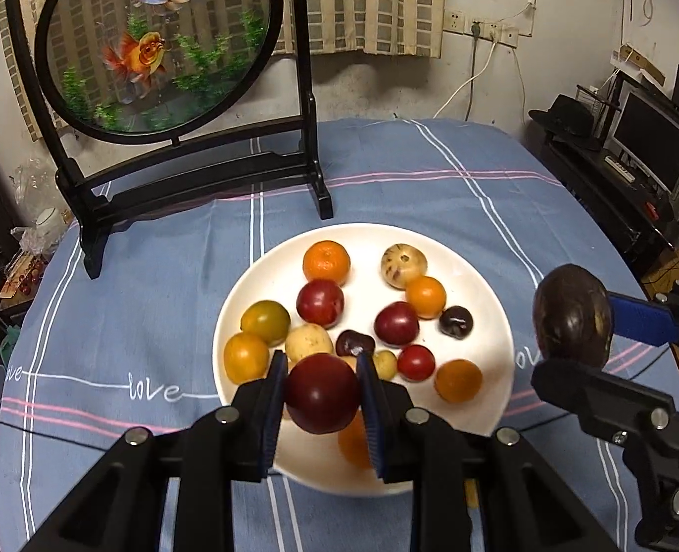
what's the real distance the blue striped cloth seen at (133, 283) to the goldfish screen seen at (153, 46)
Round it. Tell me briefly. About 28 cm, straight-line.
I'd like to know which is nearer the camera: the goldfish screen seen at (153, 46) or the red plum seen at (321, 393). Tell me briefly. Going with the red plum.
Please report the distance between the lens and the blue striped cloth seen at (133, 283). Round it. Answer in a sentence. I'd say 31 cm.
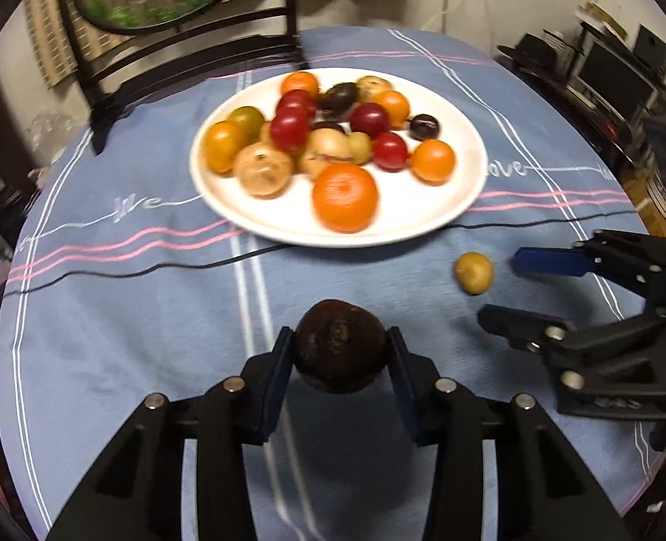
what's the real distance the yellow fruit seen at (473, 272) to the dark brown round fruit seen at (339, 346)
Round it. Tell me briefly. About 11 cm, straight-line.
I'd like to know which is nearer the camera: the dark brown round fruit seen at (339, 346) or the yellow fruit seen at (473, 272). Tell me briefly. Going with the dark brown round fruit.
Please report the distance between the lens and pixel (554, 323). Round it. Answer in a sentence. I'd say 9 cm.
